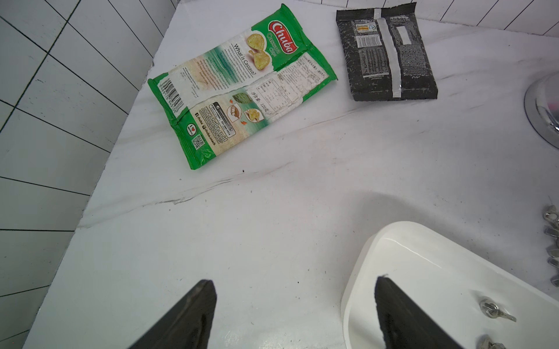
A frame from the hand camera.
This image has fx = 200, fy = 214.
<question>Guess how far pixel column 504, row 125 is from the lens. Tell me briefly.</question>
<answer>Around 0.333 m.</answer>
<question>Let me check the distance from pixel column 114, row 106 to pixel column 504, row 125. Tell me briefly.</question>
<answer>I get 0.684 m.</answer>
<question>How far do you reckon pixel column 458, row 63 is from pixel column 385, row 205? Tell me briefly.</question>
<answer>Approximately 0.302 m.</answer>
